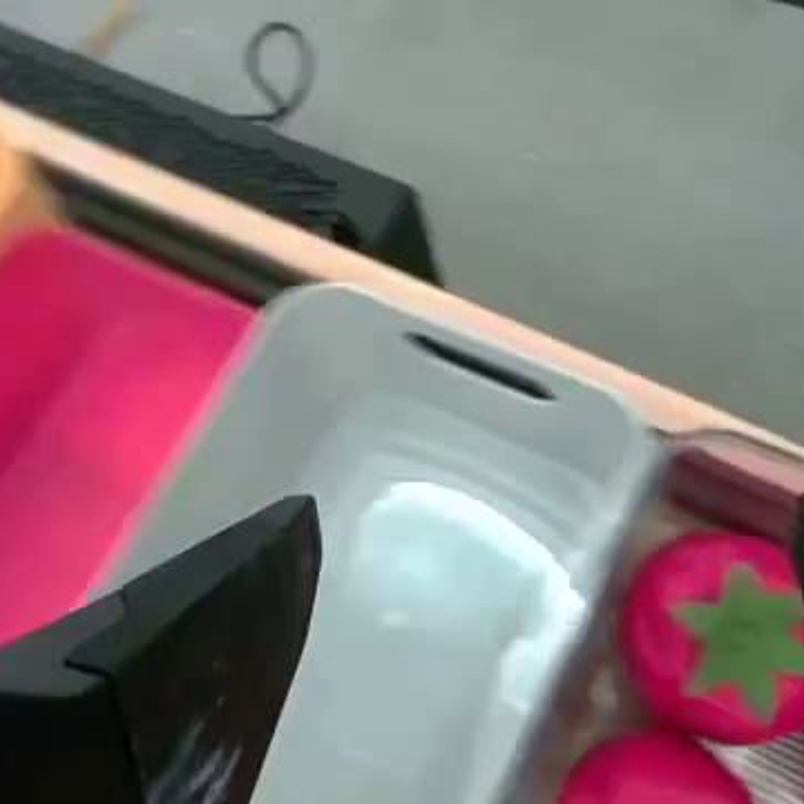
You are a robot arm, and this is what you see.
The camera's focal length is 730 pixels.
hand-frame displacement to the red-orange tomato at (682, 572): Right: 5.0 cm, down: 7.3 cm, forward: 9.8 cm.
wrist cam up-down from the tool axis to the red tomato at (720, 648): Down: 8.8 cm.
L/R of the red tomato at (720, 648) w.r.t. gripper: Right.
depth of the red tomato at (720, 648): 21.5 cm.
